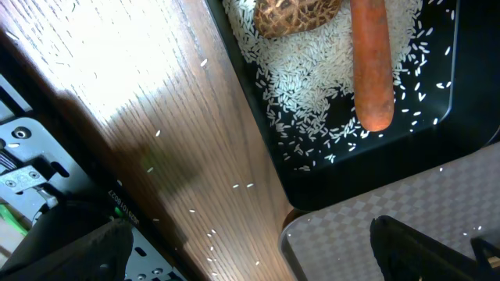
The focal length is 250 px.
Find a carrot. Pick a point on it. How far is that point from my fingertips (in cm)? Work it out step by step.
Where the fingertips would meet: pixel (249, 230), depth ≈ 9.5 cm
Carrot: pixel (373, 104), depth ≈ 19.3 cm
Forward = object depth − fingertip depth = 19.3 − 9.5 = 9.8 cm
Right of the fingertips ≈ 9.4 cm
Down from the fingertips ≈ -6.2 cm
Distance = √(forward² + right² + down²) = √(9.8² + 9.4² + (-6.2)²) = 14.9 cm
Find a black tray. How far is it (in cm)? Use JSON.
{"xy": [387, 158], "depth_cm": 24.4}
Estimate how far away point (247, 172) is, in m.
0.249
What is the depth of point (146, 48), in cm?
18.0
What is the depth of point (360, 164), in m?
0.249
